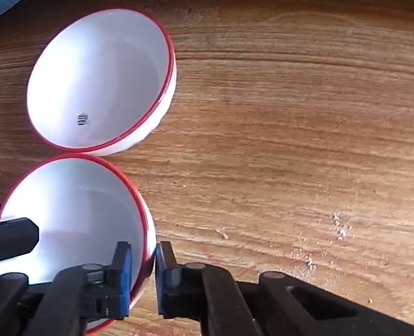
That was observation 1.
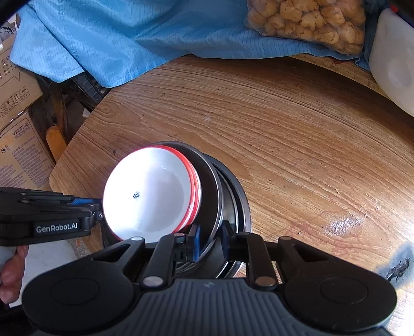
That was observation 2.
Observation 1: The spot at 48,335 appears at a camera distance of 6 centimetres.
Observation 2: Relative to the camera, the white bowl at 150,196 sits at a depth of 15 centimetres.
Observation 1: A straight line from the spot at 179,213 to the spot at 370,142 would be 10 centimetres long.
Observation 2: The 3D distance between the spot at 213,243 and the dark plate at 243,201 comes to 4 centimetres.
